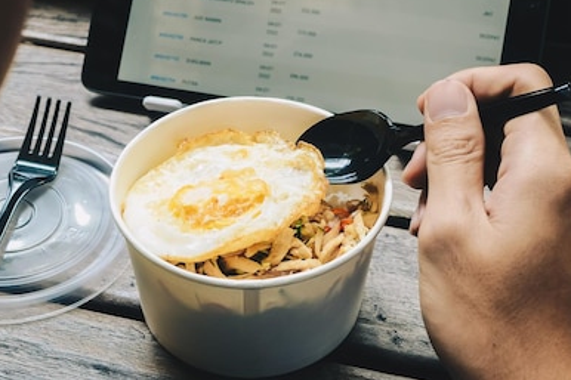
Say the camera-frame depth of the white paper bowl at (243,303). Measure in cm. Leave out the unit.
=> 63.4
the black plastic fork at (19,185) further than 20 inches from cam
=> yes
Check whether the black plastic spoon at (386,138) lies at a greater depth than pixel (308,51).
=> no
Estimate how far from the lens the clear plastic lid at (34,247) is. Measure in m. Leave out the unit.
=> 0.755
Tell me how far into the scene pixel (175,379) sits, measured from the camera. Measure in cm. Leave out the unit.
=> 68.8
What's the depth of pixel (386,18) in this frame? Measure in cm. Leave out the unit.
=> 83.2
